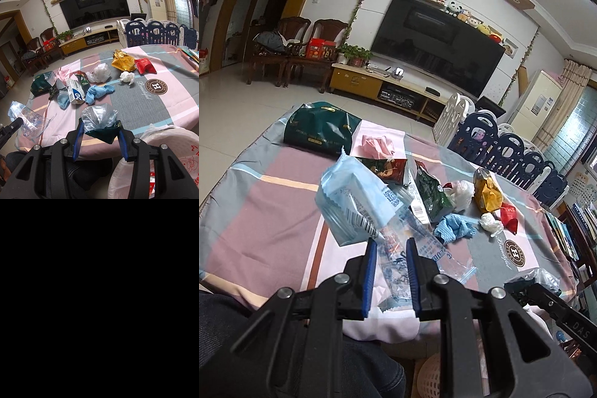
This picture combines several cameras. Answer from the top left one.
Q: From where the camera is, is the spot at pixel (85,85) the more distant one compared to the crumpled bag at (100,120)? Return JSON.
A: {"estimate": true}
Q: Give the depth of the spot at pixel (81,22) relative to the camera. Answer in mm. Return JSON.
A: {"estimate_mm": 1797}
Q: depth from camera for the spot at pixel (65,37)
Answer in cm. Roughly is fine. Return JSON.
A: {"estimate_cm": 188}
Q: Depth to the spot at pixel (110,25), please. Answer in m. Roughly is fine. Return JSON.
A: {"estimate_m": 1.84}
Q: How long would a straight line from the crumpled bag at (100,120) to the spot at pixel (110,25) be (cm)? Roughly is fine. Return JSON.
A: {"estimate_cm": 260}
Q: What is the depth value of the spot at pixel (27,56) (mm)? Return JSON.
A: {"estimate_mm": 1875}
